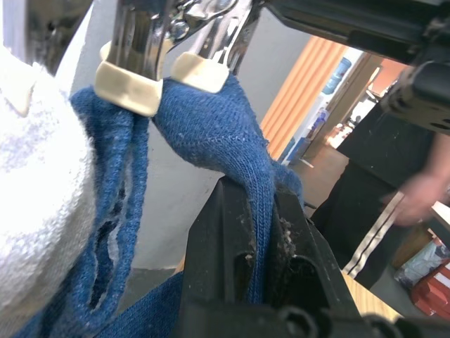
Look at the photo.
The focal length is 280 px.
**Question:** Reading the image from its top edge downward, does the blue sock at <211, 127> come before the cream-padded clip?
**Answer:** no

**Question:** Measuring distance in pixels from the image's bottom edge, which of the cream-padded clip or the blue sock at <211, 127> is closer?
**Answer:** the blue sock

